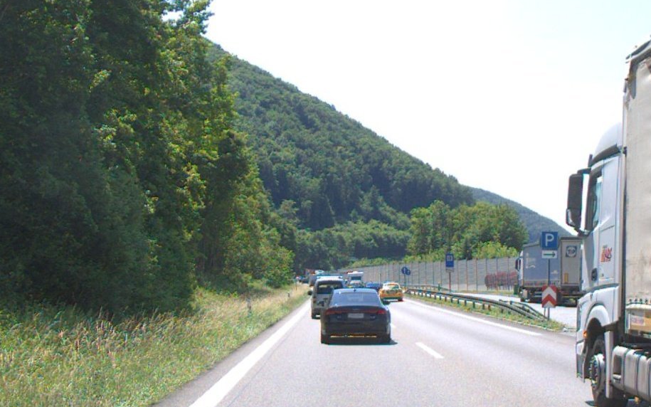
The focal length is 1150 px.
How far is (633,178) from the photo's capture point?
1313 centimetres

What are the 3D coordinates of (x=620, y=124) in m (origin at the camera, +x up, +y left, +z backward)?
(0.90, -3.57, -13.90)

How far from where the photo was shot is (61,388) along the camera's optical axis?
14.3 m

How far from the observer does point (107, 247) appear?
2707 centimetres

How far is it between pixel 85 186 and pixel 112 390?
13.8 m

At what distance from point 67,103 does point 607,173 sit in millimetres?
16955

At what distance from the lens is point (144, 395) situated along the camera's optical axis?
14430mm

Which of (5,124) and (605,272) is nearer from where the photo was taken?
(605,272)

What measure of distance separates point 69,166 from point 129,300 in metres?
5.53

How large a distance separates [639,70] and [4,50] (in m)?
17.5

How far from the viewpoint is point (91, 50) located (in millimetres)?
31136

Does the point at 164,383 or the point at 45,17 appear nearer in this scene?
the point at 164,383

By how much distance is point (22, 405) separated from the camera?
11.7m

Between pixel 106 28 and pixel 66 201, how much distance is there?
8.76 metres

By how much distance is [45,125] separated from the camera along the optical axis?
87.0 ft

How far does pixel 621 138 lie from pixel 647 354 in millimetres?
2760

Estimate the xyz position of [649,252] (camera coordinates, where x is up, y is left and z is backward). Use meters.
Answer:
(-0.49, -3.46, -12.23)

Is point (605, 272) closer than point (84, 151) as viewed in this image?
Yes

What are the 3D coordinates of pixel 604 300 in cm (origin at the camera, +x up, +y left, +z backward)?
(-115, -347, -1419)

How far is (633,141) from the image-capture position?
1320 centimetres

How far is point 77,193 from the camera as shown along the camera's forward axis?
24783mm

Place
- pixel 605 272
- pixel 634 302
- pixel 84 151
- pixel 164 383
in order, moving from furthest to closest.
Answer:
pixel 84 151
pixel 164 383
pixel 605 272
pixel 634 302

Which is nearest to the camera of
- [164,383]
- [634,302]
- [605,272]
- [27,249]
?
[634,302]
